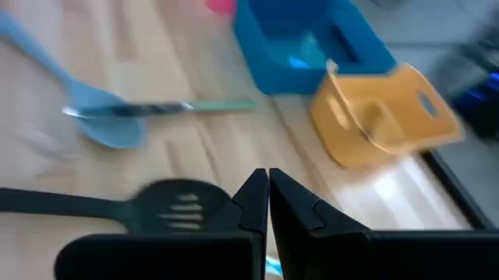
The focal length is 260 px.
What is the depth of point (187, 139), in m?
0.304
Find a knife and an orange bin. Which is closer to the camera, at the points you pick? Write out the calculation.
Knife: pixel (129, 110), depth ≈ 27.5 cm
Orange bin: pixel (383, 117), depth ≈ 44.8 cm
Depths: 27.5 < 44.8
Answer: knife
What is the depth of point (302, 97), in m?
0.408
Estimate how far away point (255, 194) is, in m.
0.080
